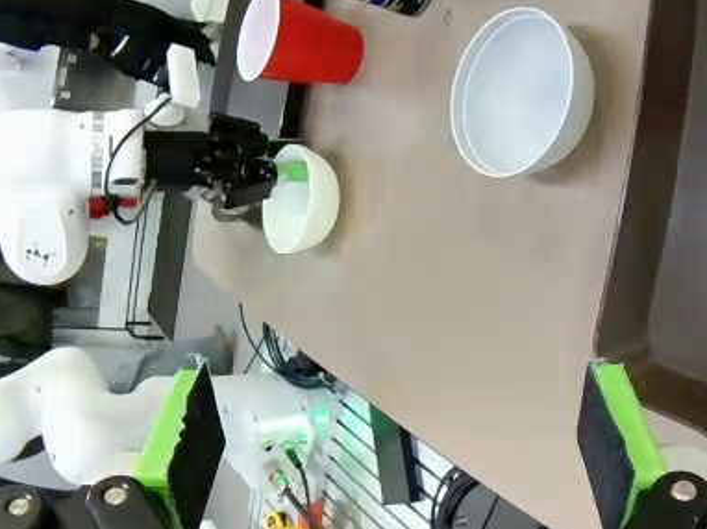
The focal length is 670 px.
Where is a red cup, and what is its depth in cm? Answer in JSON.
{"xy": [289, 43], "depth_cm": 61.1}
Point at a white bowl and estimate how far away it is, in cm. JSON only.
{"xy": [522, 91], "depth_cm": 47.1}
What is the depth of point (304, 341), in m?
0.710
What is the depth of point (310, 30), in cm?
62.7
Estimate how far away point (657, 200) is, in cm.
36.4
